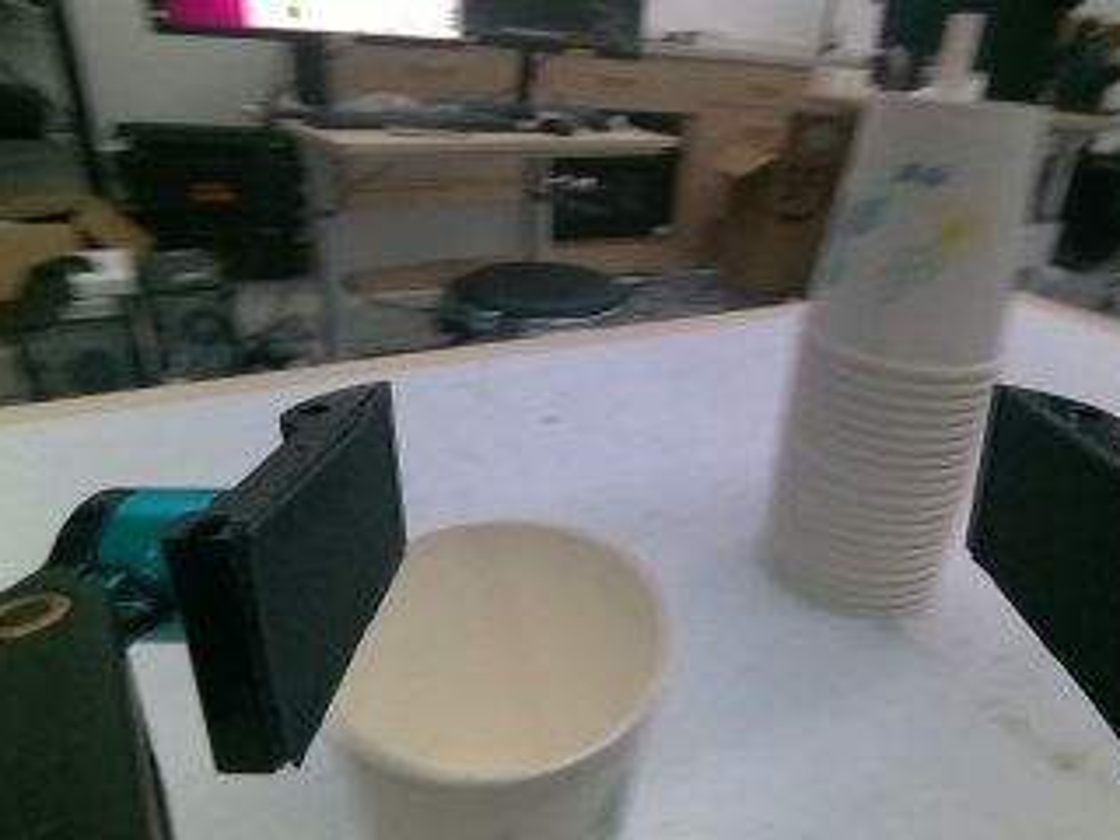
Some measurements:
The camera sees the topmost cup at <922, 257> at a depth of 23.2 centimetres.
In reality, the topmost cup at <922, 257> is 5.8 centimetres wide.
